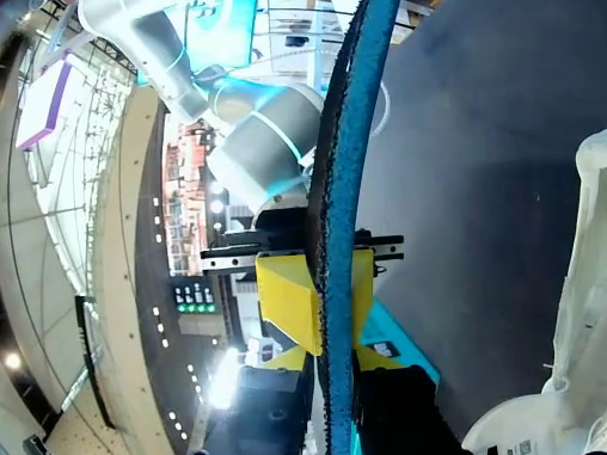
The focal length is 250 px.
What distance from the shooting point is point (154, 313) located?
5240 millimetres

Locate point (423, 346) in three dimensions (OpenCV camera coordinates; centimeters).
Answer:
(21.6, 21.8, 38.7)

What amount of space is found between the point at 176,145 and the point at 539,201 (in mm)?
6926

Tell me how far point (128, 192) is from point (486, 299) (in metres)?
6.46

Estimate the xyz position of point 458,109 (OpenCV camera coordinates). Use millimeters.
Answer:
(218, -179, 289)

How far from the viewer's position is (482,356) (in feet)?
0.77

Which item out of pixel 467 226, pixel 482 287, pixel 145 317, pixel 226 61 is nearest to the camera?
pixel 482 287

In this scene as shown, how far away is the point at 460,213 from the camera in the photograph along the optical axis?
0.31 metres

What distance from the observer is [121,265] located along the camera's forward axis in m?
4.51

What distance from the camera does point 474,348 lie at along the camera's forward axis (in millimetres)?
253

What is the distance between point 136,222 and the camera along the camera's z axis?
5.13 meters

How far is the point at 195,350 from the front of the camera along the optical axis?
240.29 inches

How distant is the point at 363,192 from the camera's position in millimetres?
758

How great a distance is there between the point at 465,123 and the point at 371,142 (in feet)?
1.34

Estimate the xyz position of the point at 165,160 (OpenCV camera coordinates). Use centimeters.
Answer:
(-361.3, -177.5, 573.3)

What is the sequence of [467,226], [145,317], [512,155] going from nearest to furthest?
[512,155] → [467,226] → [145,317]

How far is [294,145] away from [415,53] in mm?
346

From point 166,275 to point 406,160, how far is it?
6998 mm

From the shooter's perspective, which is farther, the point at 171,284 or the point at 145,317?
the point at 171,284

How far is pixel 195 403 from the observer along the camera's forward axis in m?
5.41

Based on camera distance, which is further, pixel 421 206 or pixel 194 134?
pixel 194 134

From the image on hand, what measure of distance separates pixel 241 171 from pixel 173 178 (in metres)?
6.57

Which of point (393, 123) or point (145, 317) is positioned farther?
point (145, 317)
